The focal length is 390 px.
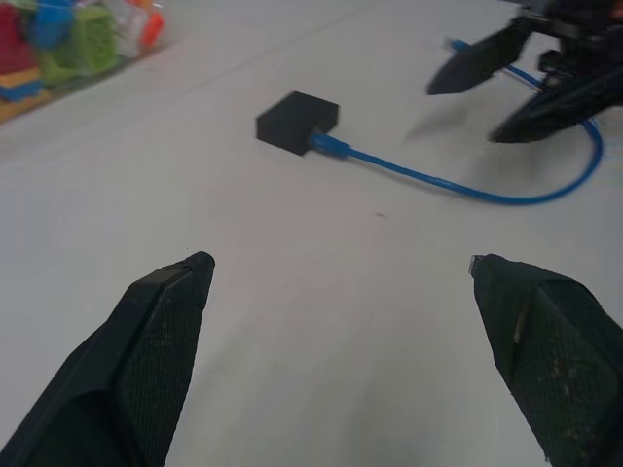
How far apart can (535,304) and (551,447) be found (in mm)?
25

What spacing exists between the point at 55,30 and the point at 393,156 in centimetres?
30.4

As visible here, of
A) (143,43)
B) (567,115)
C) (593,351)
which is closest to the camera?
(593,351)

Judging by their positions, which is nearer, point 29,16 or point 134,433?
point 134,433

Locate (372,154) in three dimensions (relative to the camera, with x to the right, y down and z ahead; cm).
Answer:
(4.5, -6.1, 29.1)

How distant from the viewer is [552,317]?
6.8 centimetres

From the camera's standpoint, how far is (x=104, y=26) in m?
0.355

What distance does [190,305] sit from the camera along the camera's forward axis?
0.087m

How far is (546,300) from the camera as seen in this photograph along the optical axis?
70 mm

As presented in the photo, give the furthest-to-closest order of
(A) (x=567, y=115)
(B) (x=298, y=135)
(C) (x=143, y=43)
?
(C) (x=143, y=43), (B) (x=298, y=135), (A) (x=567, y=115)

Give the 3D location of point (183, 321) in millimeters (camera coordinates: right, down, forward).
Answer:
(-27, 18, 82)

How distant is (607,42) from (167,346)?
11.08 inches

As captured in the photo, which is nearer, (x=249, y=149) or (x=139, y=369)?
(x=139, y=369)

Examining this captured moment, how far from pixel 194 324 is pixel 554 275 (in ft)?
0.253

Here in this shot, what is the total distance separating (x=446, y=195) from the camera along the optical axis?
261 millimetres

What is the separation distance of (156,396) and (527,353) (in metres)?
0.071

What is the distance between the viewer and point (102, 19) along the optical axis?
352 mm

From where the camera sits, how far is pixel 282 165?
0.929ft

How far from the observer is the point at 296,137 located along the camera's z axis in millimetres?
288

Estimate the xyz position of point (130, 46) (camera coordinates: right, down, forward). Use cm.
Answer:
(-18.3, -19.2, 38.6)

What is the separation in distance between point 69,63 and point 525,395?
0.418 m

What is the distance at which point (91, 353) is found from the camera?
0.202ft

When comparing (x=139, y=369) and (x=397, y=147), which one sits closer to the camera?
(x=139, y=369)
